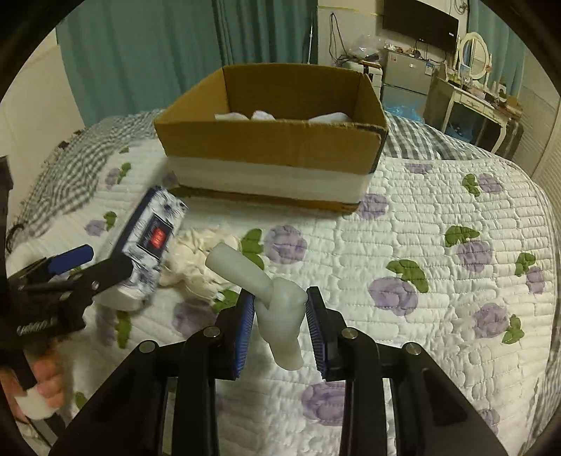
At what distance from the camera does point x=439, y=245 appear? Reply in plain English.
Close to 187 mm.
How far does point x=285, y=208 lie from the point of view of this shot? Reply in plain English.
I'd estimate 238 mm.
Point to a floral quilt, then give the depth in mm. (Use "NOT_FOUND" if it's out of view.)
x=438, y=218, 203 mm
